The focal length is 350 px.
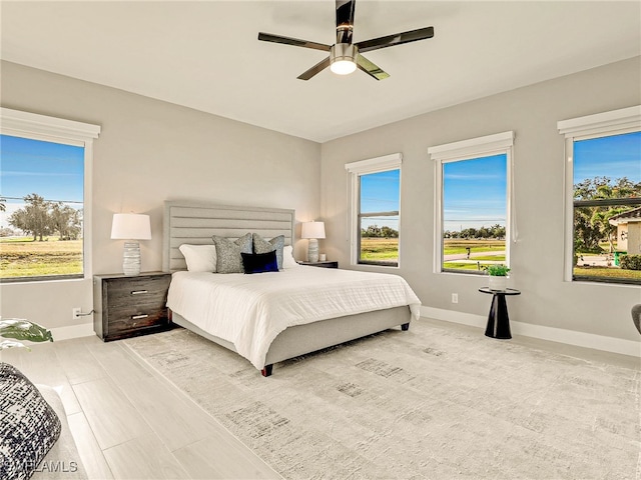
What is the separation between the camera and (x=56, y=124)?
359cm

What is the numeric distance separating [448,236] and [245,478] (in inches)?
153

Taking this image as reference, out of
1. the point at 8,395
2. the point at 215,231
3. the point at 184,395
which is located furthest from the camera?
the point at 215,231

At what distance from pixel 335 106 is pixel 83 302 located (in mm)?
3749

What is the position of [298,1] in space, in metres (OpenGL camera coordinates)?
(-0.16, 1.73, -2.53)

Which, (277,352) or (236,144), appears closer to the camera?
(277,352)

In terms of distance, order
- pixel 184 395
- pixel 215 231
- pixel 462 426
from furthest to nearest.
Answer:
pixel 215 231, pixel 184 395, pixel 462 426

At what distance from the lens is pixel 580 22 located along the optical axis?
2736 mm

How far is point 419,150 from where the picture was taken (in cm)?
483

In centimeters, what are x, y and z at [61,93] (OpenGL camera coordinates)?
(-271, 154, -367)

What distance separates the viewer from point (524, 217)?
390 centimetres

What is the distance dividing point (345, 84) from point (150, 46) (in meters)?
1.95

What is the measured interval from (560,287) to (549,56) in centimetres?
227

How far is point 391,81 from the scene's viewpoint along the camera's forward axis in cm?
382

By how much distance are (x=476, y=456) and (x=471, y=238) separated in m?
3.17

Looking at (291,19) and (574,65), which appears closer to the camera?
(291,19)

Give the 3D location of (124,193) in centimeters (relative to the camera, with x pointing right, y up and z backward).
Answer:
(-229, 54, -409)

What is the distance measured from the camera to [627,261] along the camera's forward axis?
11.2ft

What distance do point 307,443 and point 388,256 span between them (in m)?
3.80

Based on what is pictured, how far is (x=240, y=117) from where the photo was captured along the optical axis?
497 centimetres

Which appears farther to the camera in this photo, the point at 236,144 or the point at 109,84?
the point at 236,144

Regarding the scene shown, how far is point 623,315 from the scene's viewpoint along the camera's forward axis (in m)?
3.29

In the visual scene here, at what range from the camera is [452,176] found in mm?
4641
